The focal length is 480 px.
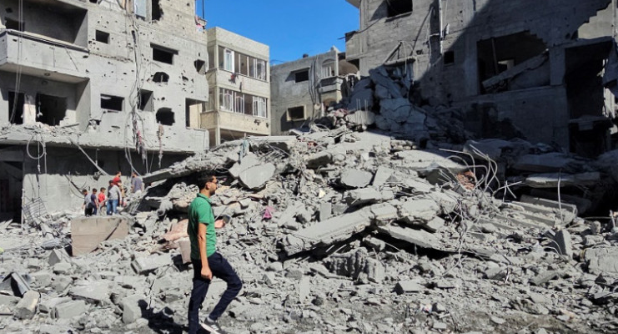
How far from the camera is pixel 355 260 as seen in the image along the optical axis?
7.56 metres

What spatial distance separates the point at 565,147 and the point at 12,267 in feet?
66.4

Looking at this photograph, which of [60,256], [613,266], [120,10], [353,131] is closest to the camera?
[613,266]

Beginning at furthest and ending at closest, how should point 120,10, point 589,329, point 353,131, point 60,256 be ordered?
point 120,10, point 353,131, point 60,256, point 589,329

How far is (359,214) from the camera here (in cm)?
842

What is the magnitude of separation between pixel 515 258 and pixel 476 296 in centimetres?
185

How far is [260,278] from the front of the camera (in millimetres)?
7419

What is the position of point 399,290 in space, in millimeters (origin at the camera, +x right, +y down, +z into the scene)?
(1181, 1641, 6715)

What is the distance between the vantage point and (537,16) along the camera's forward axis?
2239 cm

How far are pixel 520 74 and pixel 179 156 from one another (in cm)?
1624

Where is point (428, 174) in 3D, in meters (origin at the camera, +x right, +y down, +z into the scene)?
(2.76, 0.18, 11.87)

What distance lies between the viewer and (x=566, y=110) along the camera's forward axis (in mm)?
21153

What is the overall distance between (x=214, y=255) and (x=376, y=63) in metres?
22.8

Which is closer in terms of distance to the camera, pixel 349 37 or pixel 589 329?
pixel 589 329

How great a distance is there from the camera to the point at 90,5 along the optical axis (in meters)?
19.8

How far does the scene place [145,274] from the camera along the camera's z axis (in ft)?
26.2

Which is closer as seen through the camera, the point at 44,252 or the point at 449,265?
the point at 449,265

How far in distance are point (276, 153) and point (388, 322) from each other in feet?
25.6

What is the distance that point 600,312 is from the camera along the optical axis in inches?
239

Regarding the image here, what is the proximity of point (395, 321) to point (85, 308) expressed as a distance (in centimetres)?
393

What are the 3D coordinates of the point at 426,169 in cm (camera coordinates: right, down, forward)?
(274, 4, 1195)

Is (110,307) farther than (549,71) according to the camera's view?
No

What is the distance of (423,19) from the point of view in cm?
2519
